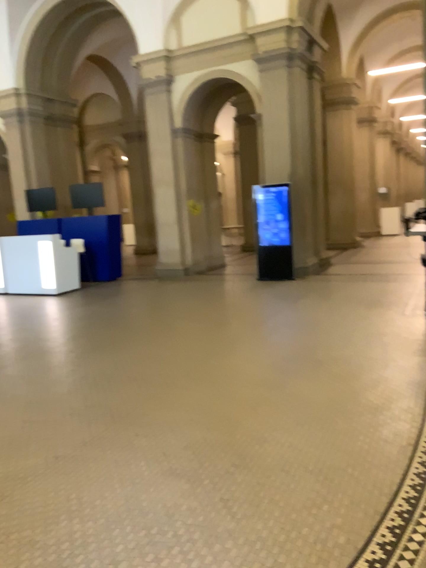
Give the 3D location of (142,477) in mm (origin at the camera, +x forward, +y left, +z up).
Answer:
(2590, 391, -1061)

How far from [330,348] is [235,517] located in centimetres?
260

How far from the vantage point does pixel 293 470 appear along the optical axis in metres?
2.55

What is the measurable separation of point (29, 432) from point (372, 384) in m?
2.52

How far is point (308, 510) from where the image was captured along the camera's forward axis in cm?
222

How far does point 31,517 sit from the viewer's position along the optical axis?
2.32m

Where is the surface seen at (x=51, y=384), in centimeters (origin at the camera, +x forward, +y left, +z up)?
(412, 141, -88)

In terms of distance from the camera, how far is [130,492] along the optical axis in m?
2.45

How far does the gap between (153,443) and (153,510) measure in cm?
66

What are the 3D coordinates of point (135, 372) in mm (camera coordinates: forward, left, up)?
(4262, 704, -810)

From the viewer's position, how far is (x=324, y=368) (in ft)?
13.3

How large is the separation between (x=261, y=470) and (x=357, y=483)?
0.50 m

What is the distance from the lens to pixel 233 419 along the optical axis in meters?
3.22

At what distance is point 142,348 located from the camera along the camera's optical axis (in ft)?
16.3

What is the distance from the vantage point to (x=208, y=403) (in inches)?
138

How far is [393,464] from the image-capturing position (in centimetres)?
255
